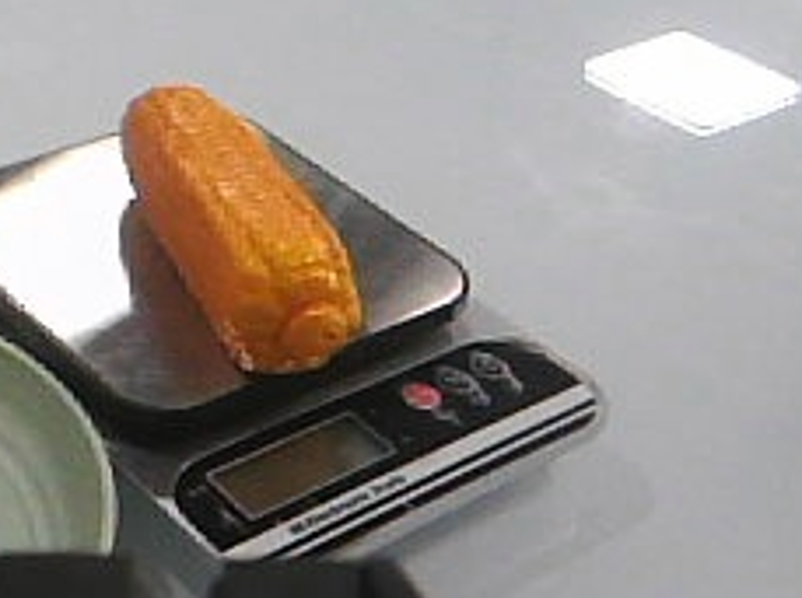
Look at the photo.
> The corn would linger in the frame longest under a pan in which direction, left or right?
left
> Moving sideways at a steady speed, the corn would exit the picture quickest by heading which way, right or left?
left
